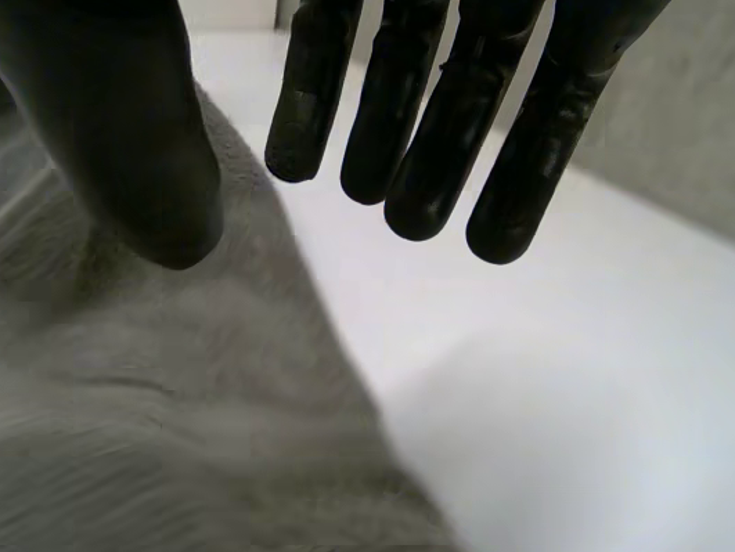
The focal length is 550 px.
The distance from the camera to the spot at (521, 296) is 45.7 centimetres.
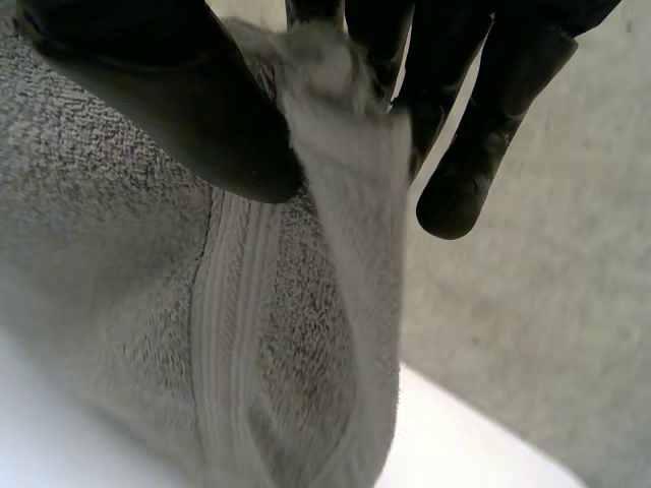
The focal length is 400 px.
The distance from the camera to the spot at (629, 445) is 57.9 centimetres.
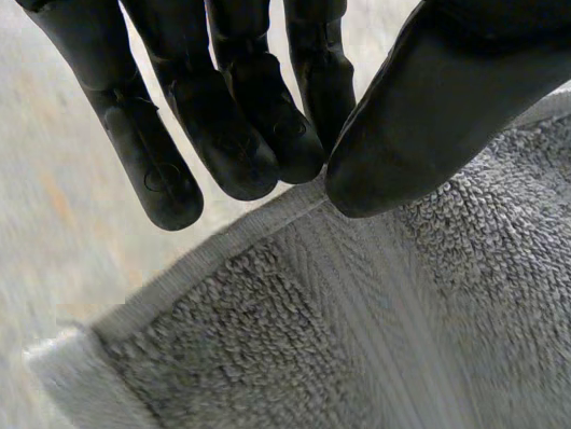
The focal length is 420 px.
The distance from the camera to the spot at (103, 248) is 64.5 centimetres.
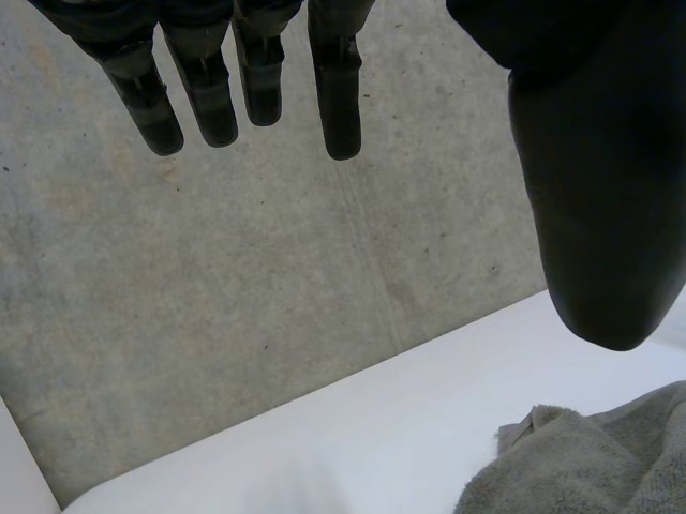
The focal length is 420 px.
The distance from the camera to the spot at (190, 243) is 62.9 centimetres.
